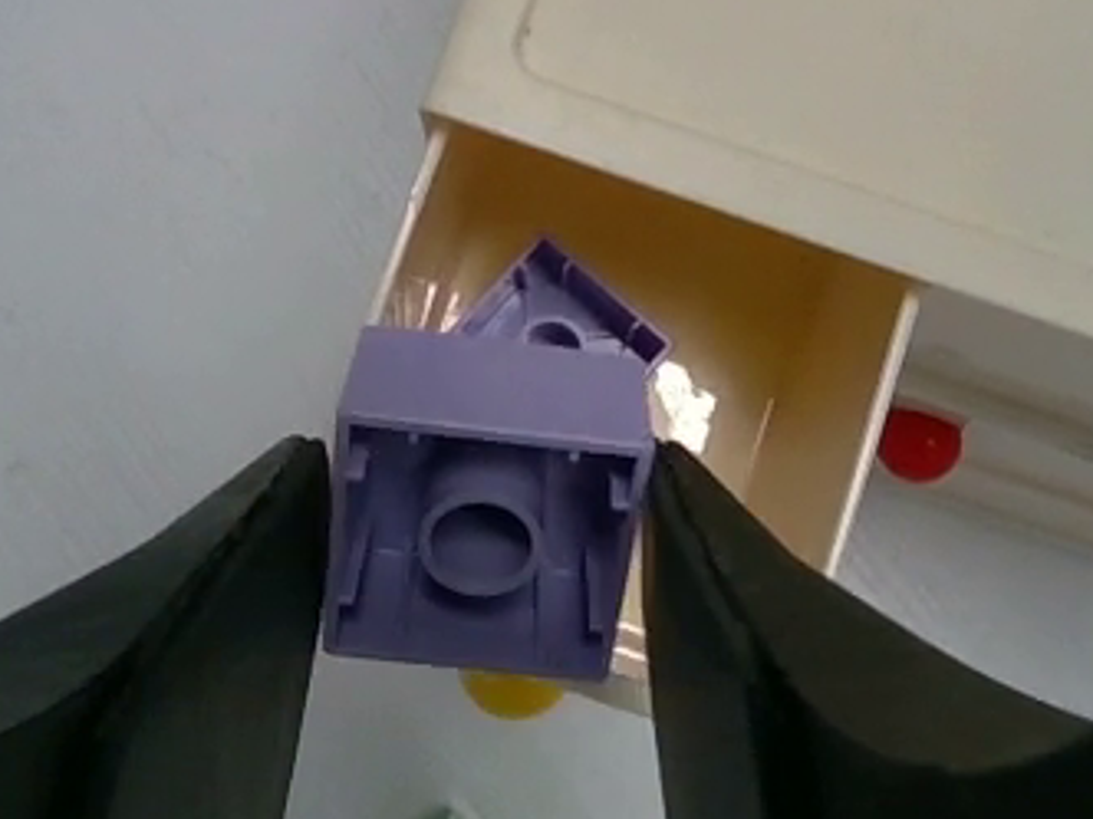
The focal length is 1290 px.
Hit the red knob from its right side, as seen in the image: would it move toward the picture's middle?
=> yes
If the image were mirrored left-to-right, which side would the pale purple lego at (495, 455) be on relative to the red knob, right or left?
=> right
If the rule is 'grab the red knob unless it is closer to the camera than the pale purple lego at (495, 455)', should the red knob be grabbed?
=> yes
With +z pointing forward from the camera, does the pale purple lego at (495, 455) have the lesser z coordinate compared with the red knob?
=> yes
